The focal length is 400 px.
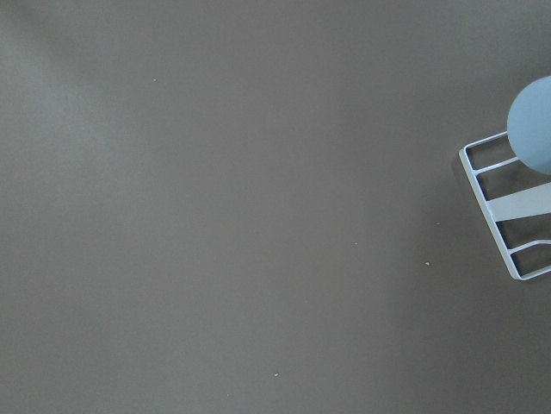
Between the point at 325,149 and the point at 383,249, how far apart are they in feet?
0.373

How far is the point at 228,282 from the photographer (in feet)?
1.312

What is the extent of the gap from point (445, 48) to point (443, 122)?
7.7cm

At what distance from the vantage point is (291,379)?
382 millimetres

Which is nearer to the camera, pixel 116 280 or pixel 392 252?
pixel 392 252

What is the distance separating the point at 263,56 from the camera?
42.2 cm

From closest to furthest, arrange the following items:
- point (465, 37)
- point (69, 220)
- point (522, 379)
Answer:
1. point (522, 379)
2. point (465, 37)
3. point (69, 220)

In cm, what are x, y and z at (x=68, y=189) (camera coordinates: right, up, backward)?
(-22.4, 2.2, -43.2)

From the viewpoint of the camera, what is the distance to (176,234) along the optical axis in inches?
16.22

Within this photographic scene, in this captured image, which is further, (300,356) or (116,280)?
(116,280)

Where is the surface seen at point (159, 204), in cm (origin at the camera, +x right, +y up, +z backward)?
(-12.1, 0.5, -41.8)

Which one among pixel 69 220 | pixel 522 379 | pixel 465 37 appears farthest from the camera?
pixel 69 220

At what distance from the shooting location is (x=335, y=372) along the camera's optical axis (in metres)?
0.379

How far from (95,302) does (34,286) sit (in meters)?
0.072

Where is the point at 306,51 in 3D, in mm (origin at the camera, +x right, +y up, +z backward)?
(32, 164, -417)

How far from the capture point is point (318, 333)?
1.261 ft

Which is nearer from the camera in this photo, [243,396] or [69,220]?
[243,396]

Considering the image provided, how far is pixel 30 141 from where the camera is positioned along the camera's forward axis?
1.455ft

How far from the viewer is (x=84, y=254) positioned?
0.421m

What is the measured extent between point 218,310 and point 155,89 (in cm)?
24.3

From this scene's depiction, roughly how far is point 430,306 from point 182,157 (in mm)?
287

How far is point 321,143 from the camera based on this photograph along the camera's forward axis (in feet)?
1.327

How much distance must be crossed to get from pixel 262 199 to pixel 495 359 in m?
0.262
